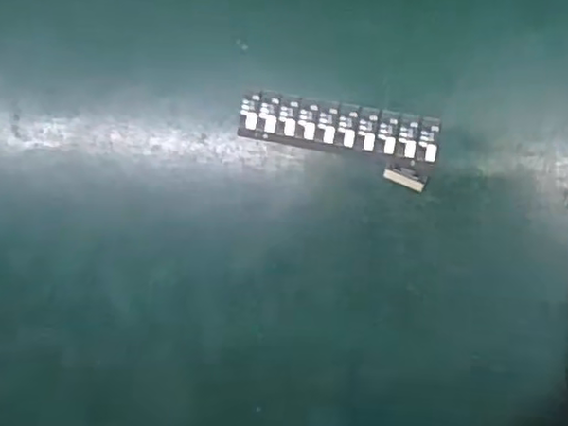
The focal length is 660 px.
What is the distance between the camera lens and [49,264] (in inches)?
14.22

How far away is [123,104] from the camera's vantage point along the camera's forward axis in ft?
1.16

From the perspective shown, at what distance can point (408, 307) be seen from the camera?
1.028 feet

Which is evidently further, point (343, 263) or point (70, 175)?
point (70, 175)

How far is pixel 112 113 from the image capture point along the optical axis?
1.169 ft

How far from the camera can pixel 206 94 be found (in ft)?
1.12

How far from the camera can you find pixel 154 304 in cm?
34.7

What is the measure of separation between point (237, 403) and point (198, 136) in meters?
0.13

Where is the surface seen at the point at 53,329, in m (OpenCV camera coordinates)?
(-0.113, 0.057, 0.360)

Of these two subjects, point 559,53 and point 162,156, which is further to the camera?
point 162,156

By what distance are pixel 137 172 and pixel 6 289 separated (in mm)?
90

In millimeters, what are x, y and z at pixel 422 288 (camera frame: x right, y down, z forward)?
(67, 35, 313)

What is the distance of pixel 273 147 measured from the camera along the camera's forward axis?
335mm

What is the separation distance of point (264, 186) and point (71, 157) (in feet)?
0.35

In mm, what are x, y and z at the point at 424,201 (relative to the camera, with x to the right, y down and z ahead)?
(69, -6, 312)

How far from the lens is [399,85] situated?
0.32 m

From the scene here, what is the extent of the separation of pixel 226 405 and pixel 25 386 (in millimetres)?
108

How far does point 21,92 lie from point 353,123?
18.2 cm

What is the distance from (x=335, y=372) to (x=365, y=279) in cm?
4.4

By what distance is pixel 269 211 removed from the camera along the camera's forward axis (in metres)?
0.33
